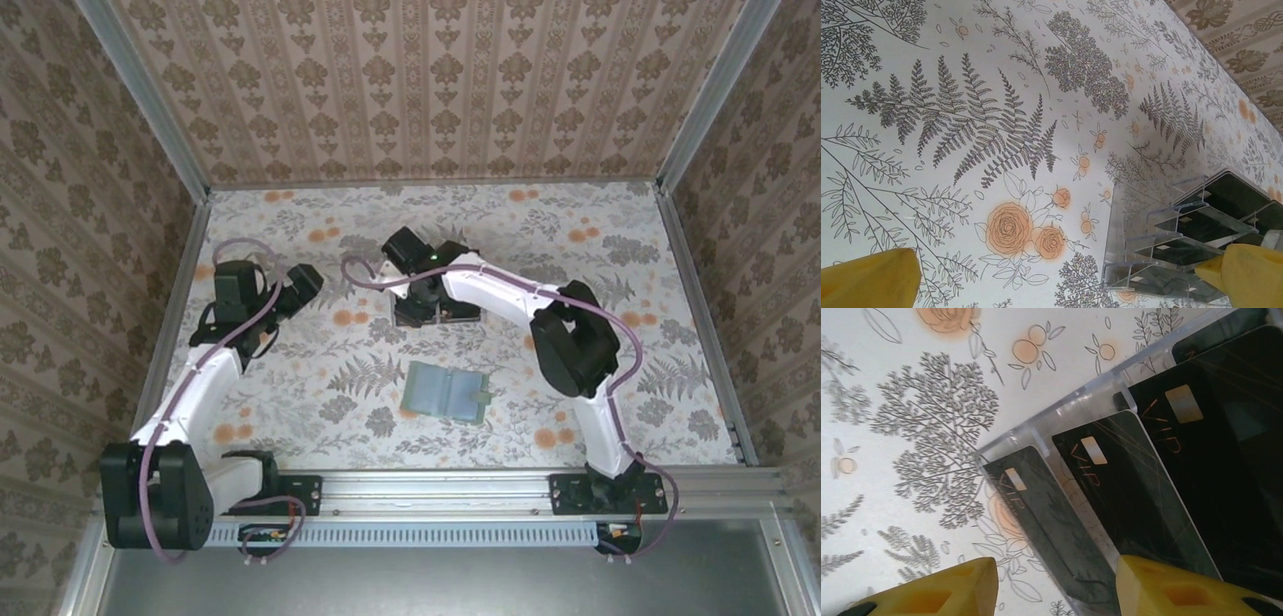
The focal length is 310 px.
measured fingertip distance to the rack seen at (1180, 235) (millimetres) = 200
